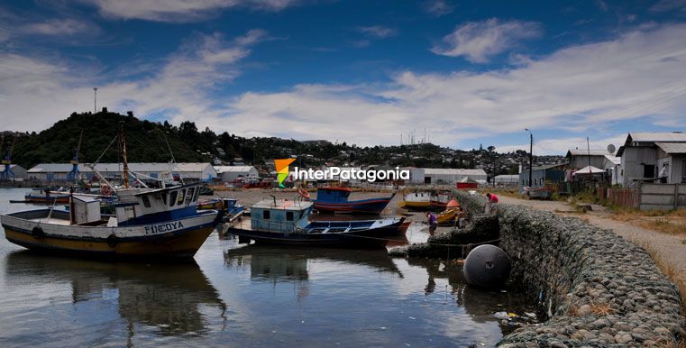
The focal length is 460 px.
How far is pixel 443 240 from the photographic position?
21.5m

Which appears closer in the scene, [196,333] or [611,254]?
[611,254]

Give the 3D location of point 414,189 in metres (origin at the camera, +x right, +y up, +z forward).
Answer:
(11.40, -2.52, 74.12)

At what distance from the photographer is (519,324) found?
12.1 metres

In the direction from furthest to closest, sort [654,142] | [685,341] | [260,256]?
[654,142], [260,256], [685,341]

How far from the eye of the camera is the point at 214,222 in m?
23.0

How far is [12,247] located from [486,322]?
2744 centimetres

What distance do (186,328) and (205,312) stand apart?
1.53 meters

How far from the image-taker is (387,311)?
1396 cm

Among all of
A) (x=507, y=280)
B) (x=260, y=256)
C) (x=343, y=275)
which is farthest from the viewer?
(x=260, y=256)

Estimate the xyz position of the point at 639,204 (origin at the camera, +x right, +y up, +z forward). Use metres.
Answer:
(15.46, -1.57, 24.14)

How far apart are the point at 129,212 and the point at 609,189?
27.7 metres

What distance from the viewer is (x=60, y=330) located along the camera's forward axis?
1252 centimetres

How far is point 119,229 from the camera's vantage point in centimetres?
2248

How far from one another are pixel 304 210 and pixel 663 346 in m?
23.3

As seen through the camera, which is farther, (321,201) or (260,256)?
(321,201)

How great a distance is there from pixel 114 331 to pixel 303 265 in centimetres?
1018

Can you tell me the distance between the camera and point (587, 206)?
26.9m

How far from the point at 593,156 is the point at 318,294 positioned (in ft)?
151

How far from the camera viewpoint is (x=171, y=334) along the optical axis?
40.2ft

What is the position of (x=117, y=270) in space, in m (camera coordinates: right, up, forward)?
(-10.05, -4.32, 20.66)

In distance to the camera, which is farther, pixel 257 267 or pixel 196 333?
pixel 257 267

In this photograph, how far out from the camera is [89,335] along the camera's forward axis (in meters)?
12.2
